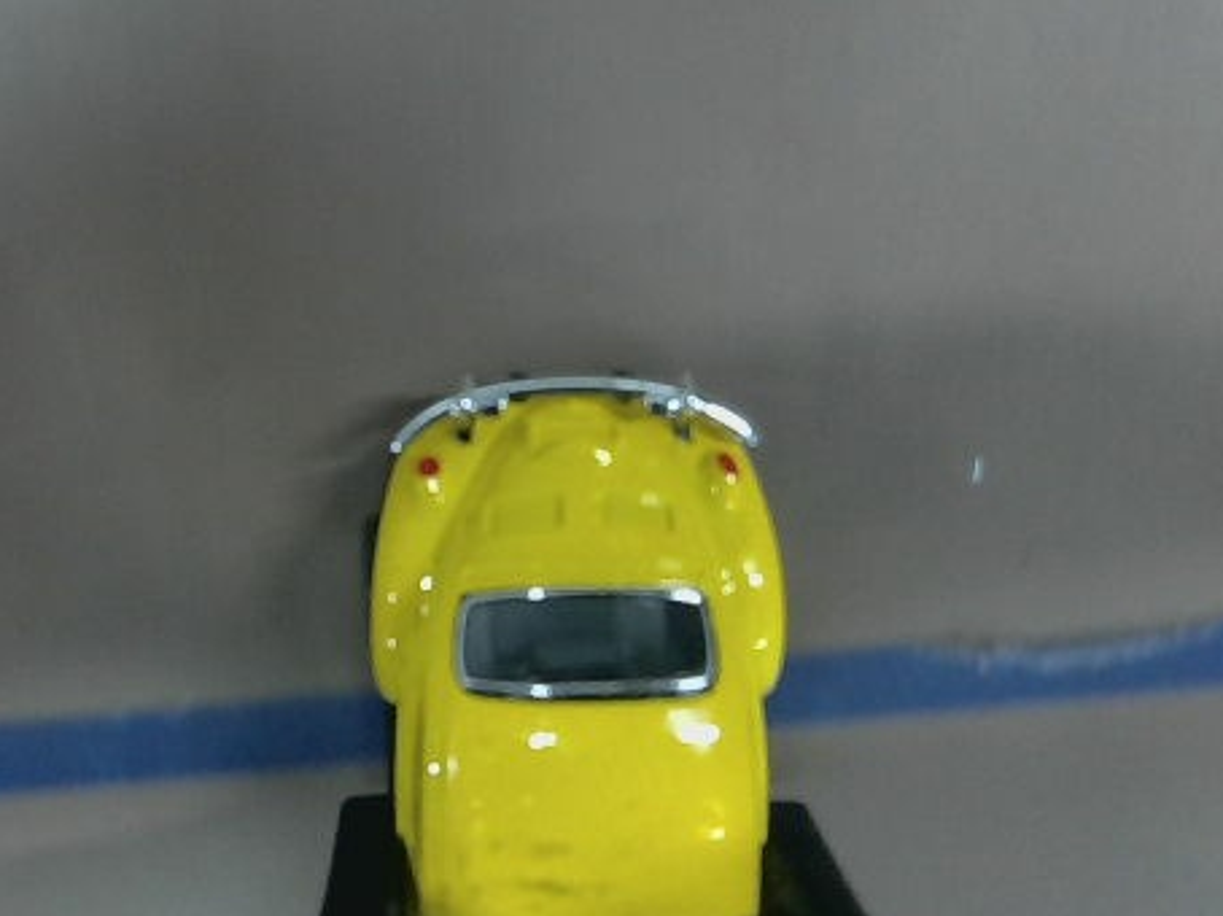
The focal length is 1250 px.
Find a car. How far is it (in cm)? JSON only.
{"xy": [577, 572], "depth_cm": 13.6}
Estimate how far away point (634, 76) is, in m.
0.15
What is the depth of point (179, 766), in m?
0.17
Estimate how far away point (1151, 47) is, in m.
0.16
